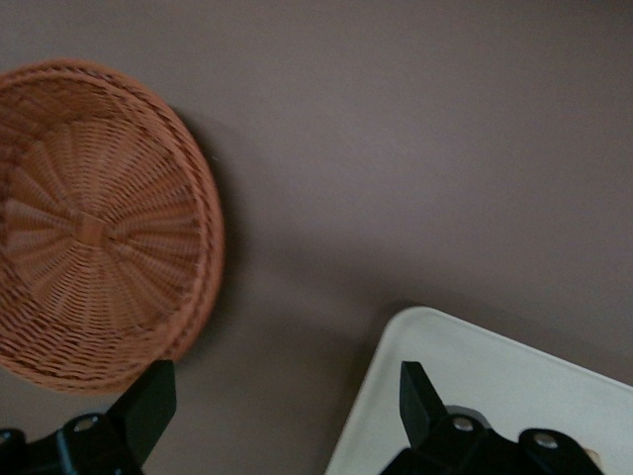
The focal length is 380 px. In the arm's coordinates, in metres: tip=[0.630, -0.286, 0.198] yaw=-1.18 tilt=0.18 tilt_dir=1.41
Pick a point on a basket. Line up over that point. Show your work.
Basket: pixel (89, 227)
Where the gripper would land: (336, 284)
Error right in the picture ≈ -0.240 m
Error up in the picture ≈ 0.056 m
Picture right, in the arm's axes = (cos(yaw), sin(yaw)) = (cos(-1.18), sin(-1.18)) = (0.381, -0.925)
Picture up, in the arm's axes = (-sin(yaw), cos(yaw)) = (0.925, 0.381)
Move = error right × picture right + error up × picture up = -0.240 × (0.381, -0.925) + 0.056 × (0.925, 0.381) = (-0.040, 0.243) m
Goal = tip + move = (0.630, -0.286) + (-0.040, 0.243) = (0.590, -0.043) m
Length of the move = √((-0.040)² + 0.243²) = 0.246 m
Lined up already (within 0.02 m)? 0.246 ≥ 0.02, so no
